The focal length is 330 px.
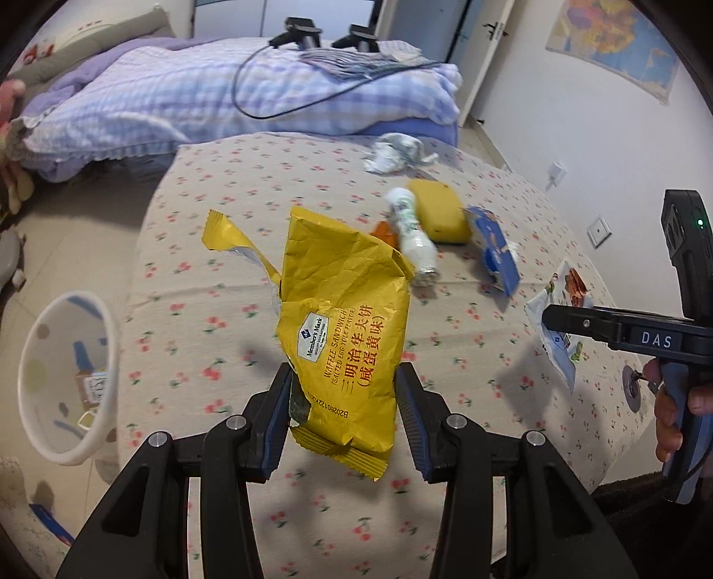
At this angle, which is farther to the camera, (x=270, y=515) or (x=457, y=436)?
(x=270, y=515)

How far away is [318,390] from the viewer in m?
0.11

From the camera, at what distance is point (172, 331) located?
192mm

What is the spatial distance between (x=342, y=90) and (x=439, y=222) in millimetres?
274

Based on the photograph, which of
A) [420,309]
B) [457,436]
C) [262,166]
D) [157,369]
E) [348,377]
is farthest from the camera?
[262,166]

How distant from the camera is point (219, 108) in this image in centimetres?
38.9

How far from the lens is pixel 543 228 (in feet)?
1.35

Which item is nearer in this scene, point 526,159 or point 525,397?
point 525,397

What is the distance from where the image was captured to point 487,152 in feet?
5.12

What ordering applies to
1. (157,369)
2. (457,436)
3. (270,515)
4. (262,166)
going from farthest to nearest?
(262,166) → (157,369) → (270,515) → (457,436)

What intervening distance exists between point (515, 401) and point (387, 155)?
34.7 centimetres

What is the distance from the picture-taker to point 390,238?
10.41 inches

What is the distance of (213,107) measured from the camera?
387 mm

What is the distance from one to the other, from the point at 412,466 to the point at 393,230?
0.22 m

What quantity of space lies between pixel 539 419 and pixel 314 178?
1.238 feet

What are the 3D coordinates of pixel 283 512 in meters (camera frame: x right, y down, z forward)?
(-0.043, 0.138, 0.136)

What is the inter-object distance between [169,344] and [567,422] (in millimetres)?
395

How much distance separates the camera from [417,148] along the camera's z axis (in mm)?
337

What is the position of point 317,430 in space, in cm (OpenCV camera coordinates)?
(-1.3, 5.3, 10.3)

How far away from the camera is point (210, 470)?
0.05 meters

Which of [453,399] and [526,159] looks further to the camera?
[526,159]

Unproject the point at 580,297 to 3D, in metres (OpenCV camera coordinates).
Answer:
(0.204, -0.004, 0.178)

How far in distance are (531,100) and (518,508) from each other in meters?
1.89
